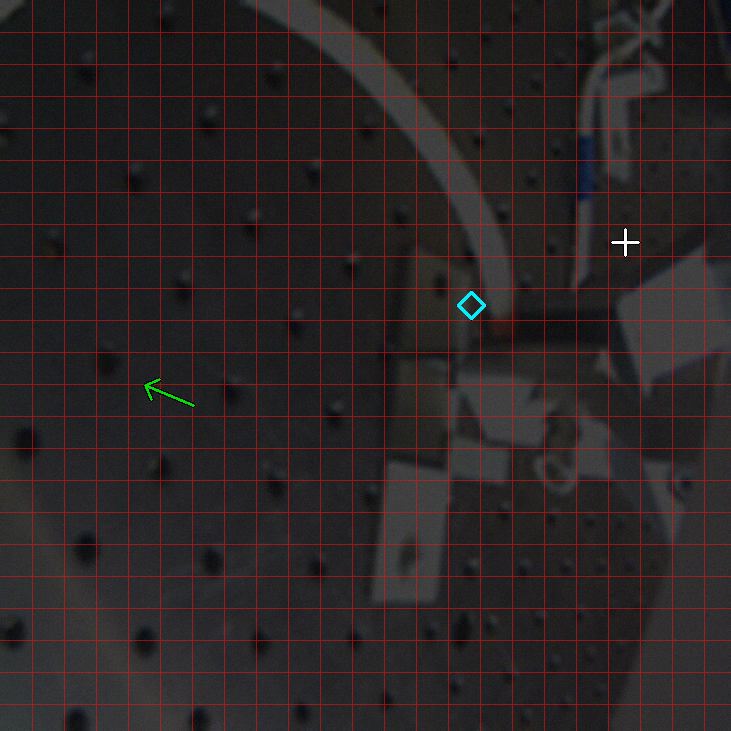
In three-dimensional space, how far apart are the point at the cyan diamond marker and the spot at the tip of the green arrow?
roughly 124 mm
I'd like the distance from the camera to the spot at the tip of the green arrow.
roughly 148 mm
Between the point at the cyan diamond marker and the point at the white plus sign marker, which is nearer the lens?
the point at the cyan diamond marker
